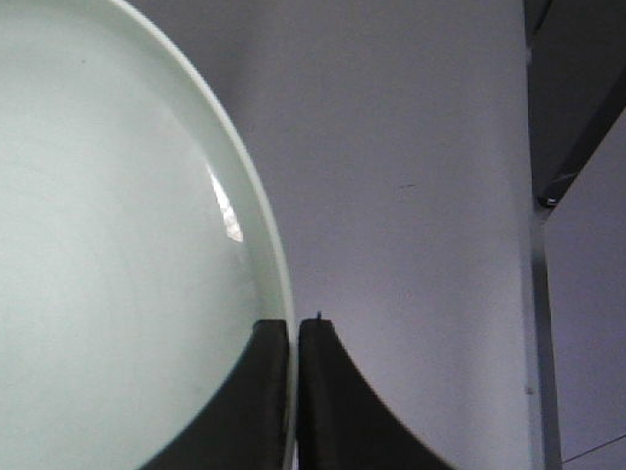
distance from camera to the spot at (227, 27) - 64 inches
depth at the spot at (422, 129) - 57 inches
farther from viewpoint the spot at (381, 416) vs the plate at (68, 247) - the plate at (68, 247)
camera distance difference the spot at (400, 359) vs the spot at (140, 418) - 40 inches
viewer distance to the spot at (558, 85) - 50 inches
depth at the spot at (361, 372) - 46 inches
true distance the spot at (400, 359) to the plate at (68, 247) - 42 inches
